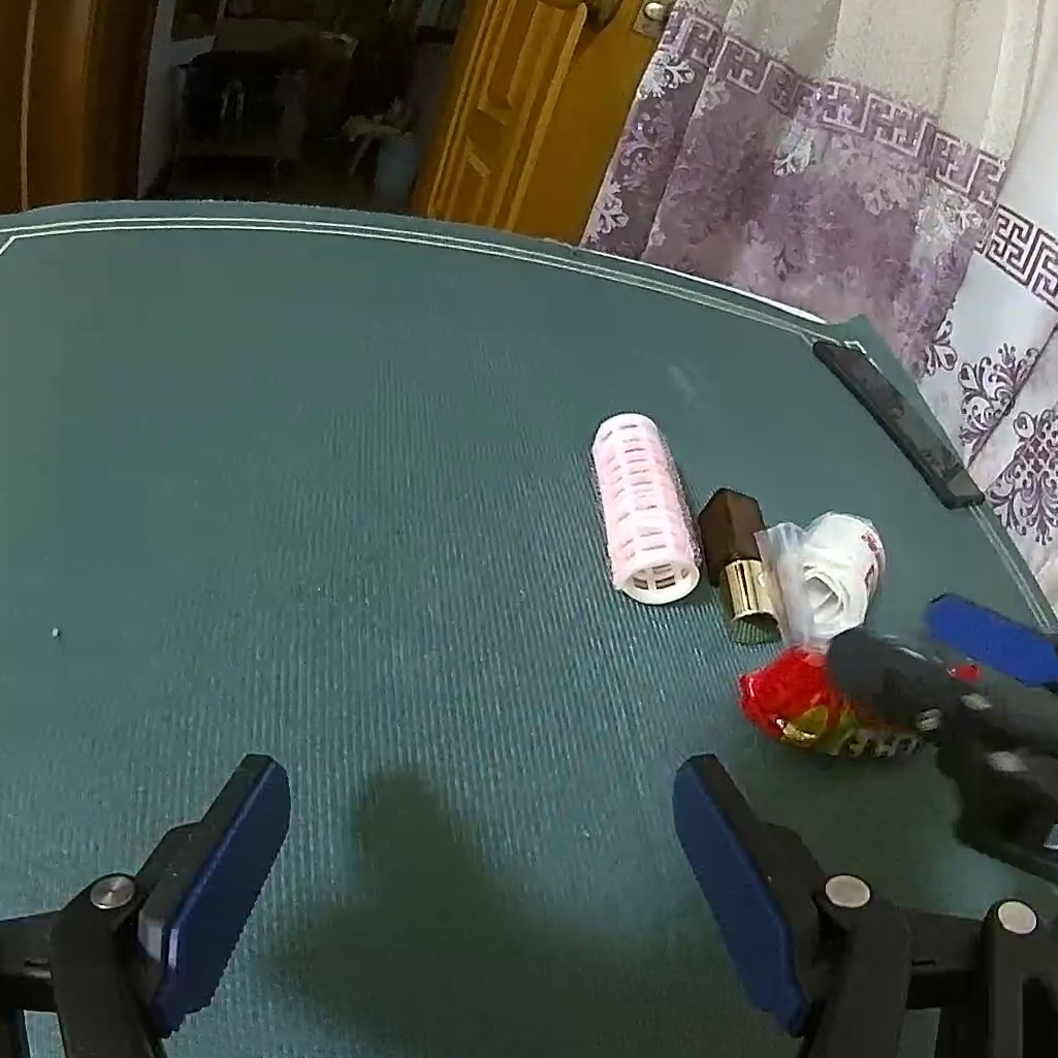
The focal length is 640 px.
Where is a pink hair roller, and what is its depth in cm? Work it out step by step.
Pixel: (645, 513)
Edge pixels: (602, 514), (685, 503)
Span in pixels = √((685 − 602)² + (514 − 503)²) = 84 px
Physical span ≈ 2.9 cm
Distance = focal length × physical span / span in pixels = 640 × 2.9 / 84 = 22.1 cm
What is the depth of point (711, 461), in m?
0.27
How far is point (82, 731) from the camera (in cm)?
13.1
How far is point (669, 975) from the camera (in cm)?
13.4
